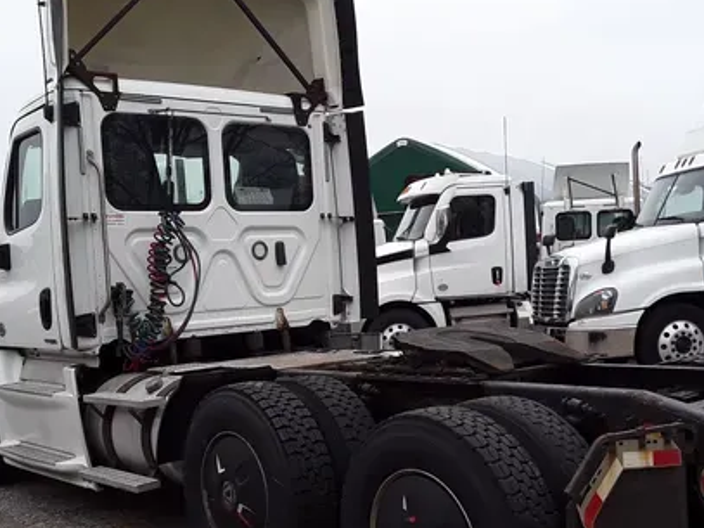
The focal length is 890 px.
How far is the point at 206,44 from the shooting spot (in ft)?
21.5

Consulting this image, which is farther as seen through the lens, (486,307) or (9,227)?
(486,307)

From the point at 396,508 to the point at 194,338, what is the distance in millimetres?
2709

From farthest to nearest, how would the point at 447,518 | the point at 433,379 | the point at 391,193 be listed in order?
1. the point at 391,193
2. the point at 433,379
3. the point at 447,518

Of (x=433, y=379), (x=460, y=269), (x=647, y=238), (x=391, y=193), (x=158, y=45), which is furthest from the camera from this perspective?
(x=391, y=193)

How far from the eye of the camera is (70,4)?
19.3 feet

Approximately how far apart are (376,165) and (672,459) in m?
23.8

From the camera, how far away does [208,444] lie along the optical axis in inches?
171

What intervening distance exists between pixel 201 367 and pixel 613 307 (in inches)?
218

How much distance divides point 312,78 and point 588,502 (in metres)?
4.33

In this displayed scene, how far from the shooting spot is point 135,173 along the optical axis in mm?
5589

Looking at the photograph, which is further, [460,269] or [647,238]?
[460,269]

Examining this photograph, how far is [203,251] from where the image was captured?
5726 mm

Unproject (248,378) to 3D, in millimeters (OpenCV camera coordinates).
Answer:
(-568, 628, 4905)

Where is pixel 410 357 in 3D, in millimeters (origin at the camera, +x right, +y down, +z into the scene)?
(305, 484, 4587)

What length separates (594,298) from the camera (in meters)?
9.38

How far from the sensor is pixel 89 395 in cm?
537

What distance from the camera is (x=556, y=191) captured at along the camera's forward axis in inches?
809

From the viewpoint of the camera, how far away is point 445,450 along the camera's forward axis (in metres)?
3.09

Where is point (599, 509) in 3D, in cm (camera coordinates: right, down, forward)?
(78, 77, 274)

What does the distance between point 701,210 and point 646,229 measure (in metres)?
0.62

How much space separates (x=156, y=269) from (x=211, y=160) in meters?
0.83
